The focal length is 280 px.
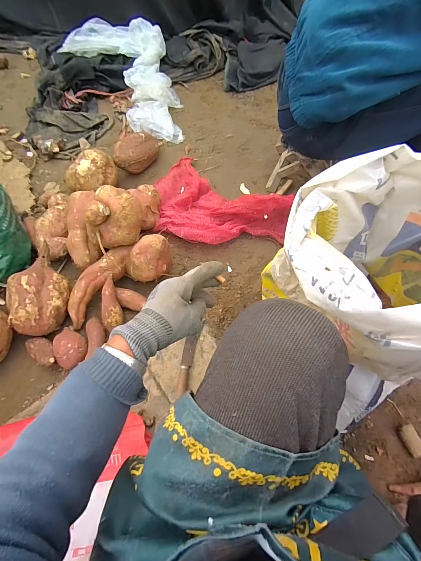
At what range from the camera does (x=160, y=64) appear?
144.9 centimetres

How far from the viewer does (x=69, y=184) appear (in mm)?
977

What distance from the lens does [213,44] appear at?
146.0 cm

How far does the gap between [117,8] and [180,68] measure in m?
0.601

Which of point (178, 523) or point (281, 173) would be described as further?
point (281, 173)

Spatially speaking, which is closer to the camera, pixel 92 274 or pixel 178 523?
pixel 178 523

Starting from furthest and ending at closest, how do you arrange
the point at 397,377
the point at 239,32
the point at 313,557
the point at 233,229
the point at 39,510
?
1. the point at 239,32
2. the point at 233,229
3. the point at 397,377
4. the point at 39,510
5. the point at 313,557

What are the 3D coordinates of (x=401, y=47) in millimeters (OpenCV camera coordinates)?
(349, -426, 514)

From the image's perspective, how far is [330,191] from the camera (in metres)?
0.407

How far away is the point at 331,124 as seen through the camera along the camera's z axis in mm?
663

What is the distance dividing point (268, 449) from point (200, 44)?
1849 millimetres

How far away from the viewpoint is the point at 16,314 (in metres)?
0.692

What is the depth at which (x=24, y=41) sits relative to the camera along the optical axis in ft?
5.702

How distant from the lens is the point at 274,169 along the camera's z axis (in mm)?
1044

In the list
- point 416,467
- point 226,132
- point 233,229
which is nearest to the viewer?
point 416,467

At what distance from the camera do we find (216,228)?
0.859 metres

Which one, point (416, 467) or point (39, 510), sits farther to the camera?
point (416, 467)

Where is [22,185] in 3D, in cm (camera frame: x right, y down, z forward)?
(-72.5, -36.6, 108.3)

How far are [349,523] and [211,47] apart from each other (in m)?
1.882

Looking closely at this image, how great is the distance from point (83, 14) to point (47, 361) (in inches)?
79.30

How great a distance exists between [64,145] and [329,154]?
1.073 metres

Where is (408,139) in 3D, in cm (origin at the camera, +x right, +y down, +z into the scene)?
(47.2, -33.7, 67.1)

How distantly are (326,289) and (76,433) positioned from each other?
0.292 metres
